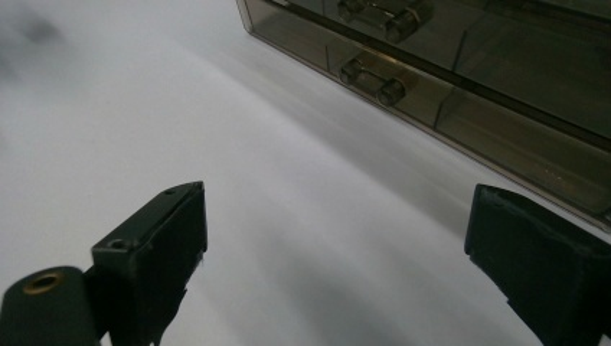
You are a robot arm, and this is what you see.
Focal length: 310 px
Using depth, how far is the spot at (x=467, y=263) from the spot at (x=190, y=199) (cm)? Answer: 10.5cm
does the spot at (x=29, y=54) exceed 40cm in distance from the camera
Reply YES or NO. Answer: NO
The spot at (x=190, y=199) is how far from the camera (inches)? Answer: 3.1in
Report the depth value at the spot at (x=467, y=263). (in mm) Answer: 120mm
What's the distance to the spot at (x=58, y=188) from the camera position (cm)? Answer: 17.4cm
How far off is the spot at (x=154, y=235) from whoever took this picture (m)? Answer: 0.064m
